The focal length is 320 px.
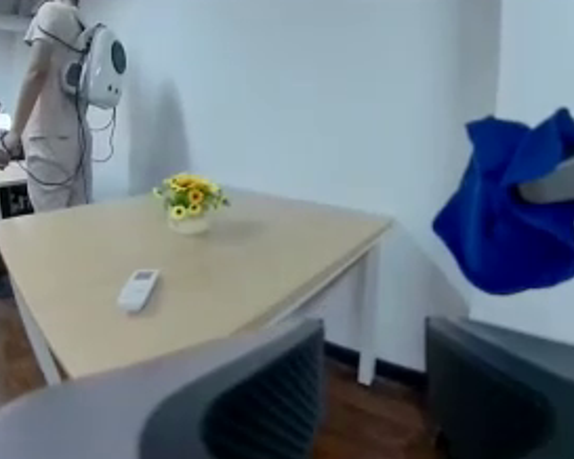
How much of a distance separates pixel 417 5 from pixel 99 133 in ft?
7.952

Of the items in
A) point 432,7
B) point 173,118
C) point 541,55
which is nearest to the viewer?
point 541,55

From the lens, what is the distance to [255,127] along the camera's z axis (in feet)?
4.511

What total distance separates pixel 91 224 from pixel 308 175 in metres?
0.794

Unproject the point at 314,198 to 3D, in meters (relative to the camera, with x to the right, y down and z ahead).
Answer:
(0.109, -0.122, 1.286)

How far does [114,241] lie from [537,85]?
1.145 m

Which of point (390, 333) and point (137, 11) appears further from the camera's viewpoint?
point (137, 11)

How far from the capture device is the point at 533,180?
0.148 metres

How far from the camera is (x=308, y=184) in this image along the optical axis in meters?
1.286

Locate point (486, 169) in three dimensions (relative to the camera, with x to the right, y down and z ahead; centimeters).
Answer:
(12.6, -3.5, 17.2)

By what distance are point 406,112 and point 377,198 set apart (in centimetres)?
33.3

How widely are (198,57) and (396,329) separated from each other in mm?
1582

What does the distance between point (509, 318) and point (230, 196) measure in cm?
111.6

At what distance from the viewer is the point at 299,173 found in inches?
51.04

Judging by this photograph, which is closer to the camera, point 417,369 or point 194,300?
point 194,300

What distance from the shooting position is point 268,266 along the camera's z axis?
2.425ft

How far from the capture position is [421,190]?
1.015 metres

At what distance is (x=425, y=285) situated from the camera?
110.0cm

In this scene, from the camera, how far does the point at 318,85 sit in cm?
113.7

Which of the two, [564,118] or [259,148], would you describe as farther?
[259,148]

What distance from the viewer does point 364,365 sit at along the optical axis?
1.267 metres

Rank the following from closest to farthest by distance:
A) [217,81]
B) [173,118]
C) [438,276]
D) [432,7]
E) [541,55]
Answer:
1. [541,55]
2. [432,7]
3. [438,276]
4. [217,81]
5. [173,118]

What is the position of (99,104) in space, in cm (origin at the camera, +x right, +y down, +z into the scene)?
(-96.6, -58.4, 145.6)
